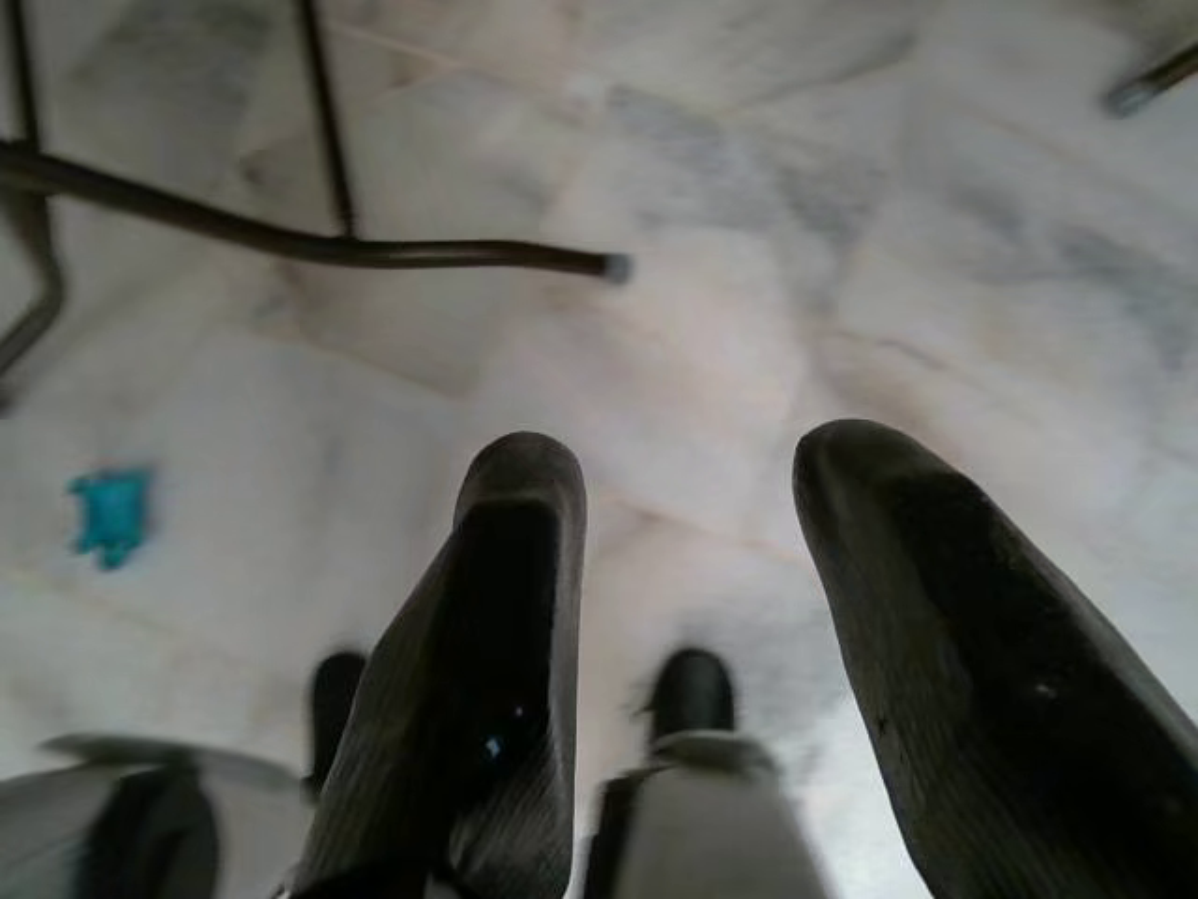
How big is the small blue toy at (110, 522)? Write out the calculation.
Actual size: about 9.0 cm
Endpoints: (110, 469), (110, 570)
Apparent size = 570 - 469 = 101 px
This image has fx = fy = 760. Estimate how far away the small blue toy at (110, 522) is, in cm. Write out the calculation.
Depth = focal length * actual size / apparent size = 760 * 9.0 / 101 = 67.7 cm
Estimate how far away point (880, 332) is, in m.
0.645
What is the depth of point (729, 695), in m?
0.593
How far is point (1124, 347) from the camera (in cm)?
63.4
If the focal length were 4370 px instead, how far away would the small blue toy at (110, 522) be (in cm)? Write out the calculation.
Depth = focal length * actual size / apparent size = 4370 * 9.0 / 101 = 389.4 cm
